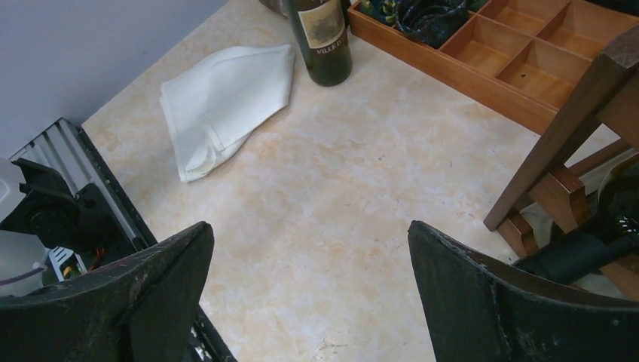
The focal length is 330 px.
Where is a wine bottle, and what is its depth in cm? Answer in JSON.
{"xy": [316, 16], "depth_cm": 40.4}
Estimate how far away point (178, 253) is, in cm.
11.0
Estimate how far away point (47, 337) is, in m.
0.06
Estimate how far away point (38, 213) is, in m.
0.38
